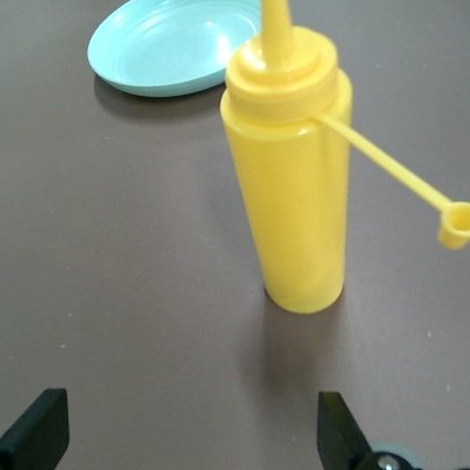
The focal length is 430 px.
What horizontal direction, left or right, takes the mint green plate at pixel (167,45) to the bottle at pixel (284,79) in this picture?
right
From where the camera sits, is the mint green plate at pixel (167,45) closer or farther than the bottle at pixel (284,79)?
farther
